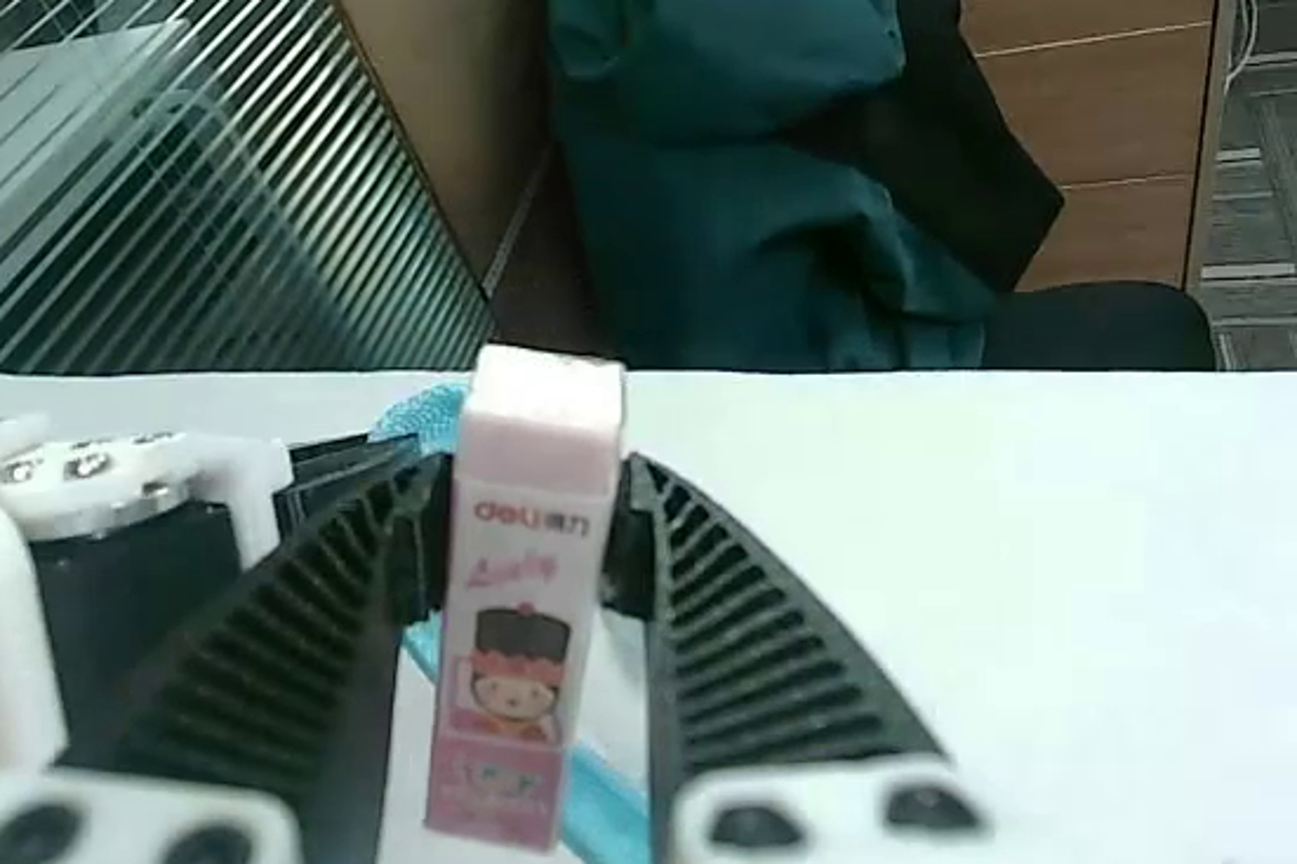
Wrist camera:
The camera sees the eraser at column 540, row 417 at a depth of 12 cm.
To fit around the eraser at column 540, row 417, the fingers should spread 2 cm.
